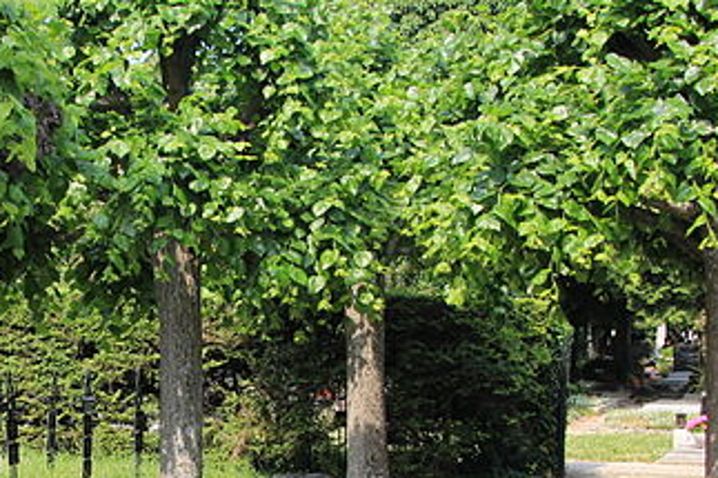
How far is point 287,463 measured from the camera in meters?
15.7

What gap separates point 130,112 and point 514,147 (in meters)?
2.91

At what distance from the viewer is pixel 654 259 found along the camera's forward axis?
11.3 metres

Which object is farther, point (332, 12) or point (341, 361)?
point (341, 361)

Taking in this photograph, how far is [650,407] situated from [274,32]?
21482 mm

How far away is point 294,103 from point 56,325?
25.0 ft

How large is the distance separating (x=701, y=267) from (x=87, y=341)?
26.8 feet

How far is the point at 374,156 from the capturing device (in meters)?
10.4

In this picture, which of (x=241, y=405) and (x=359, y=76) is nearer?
(x=359, y=76)

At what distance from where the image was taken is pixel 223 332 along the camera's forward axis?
626 inches

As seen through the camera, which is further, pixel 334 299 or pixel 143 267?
pixel 334 299

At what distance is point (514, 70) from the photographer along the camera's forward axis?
8.47 meters

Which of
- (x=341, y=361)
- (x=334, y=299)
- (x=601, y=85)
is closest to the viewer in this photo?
(x=601, y=85)

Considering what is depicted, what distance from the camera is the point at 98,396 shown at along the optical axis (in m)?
16.3

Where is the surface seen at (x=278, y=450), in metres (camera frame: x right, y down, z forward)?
(-0.91, 2.41, 15.75)

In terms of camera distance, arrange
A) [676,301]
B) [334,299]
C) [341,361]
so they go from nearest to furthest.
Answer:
1. [334,299]
2. [341,361]
3. [676,301]

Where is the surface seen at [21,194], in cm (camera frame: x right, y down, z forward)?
(-166, -23, 671)

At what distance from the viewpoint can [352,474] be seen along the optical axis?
47.1 ft

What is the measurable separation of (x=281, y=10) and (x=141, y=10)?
1.00 metres

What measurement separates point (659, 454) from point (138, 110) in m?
13.1

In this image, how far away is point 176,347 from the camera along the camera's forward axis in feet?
34.4

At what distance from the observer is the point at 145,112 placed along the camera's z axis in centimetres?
932

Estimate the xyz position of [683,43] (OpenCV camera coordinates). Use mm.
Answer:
(1738, -1049, 8005)
